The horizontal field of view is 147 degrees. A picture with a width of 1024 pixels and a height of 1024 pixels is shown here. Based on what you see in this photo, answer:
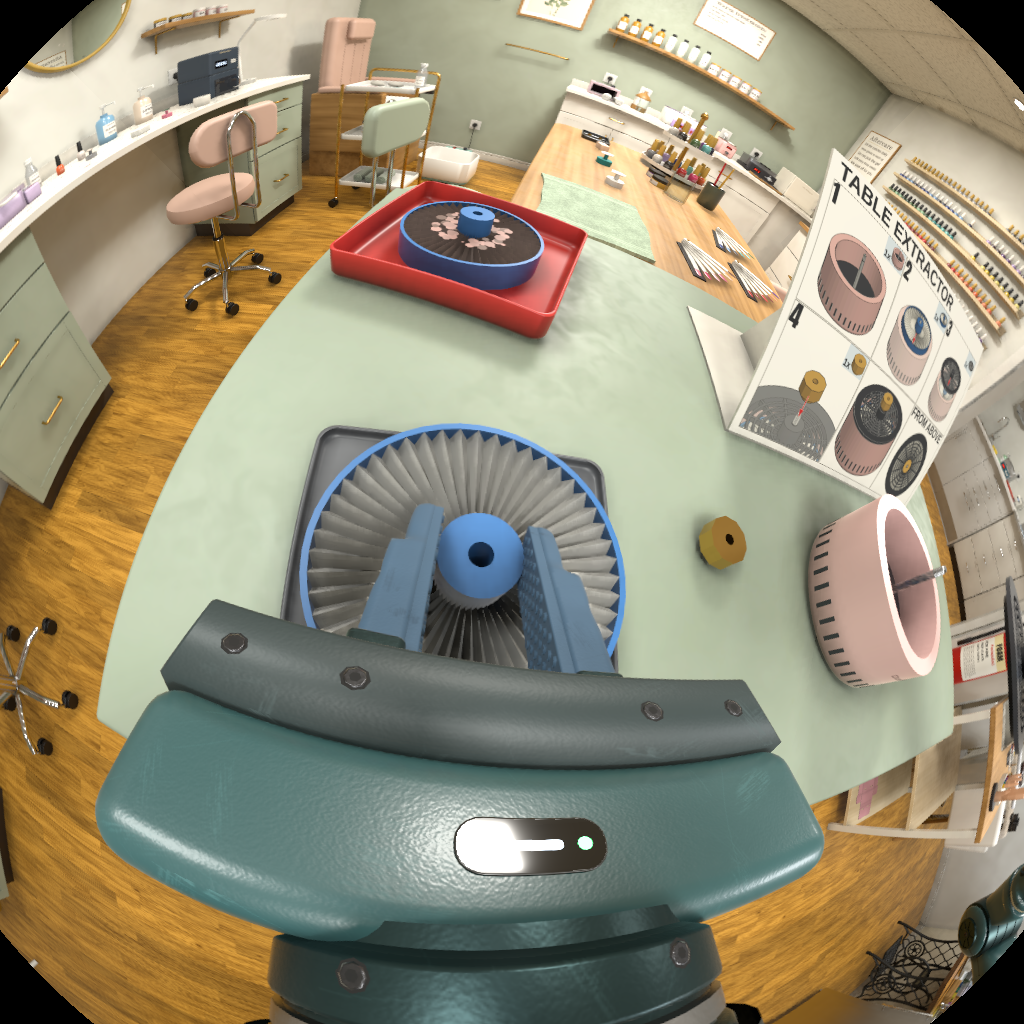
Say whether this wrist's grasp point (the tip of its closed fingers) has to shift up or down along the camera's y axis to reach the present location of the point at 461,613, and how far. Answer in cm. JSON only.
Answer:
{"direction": "down", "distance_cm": 3.0}

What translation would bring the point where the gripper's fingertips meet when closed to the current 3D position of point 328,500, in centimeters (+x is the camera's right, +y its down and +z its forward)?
(-6.4, -1.5, 0.0)

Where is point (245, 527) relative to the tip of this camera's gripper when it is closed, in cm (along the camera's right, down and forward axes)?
(-13.7, -0.2, 3.6)

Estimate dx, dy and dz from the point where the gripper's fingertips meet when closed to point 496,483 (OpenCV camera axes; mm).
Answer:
(5, -23, 26)

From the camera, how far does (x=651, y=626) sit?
23.0 centimetres

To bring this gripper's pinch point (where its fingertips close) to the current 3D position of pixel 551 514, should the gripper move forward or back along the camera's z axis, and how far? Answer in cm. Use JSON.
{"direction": "forward", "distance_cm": 2.6}

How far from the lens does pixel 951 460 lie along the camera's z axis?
90.40 inches

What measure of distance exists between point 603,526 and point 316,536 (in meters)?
0.126

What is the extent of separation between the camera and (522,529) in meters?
0.177

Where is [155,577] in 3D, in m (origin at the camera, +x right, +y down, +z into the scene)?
(-0.203, 0.037, 0.160)

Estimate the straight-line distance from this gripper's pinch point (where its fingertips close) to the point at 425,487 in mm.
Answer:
37

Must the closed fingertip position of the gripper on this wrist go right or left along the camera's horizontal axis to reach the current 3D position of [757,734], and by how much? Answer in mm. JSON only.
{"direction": "right", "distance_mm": 60}

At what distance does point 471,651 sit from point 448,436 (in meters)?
0.099

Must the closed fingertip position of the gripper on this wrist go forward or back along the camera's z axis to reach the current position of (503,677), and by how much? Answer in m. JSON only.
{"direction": "back", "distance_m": 0.090}

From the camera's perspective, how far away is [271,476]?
0.204 meters

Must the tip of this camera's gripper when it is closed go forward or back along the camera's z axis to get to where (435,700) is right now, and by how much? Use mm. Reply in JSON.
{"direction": "back", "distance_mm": 98}

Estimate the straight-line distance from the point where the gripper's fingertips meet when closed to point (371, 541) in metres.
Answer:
0.046

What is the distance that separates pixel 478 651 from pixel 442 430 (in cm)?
9.8

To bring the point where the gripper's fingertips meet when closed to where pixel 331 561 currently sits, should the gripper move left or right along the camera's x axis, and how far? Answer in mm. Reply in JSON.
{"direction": "left", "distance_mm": 60}

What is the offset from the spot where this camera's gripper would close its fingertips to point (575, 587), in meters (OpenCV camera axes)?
(0.031, 0.013, -0.034)
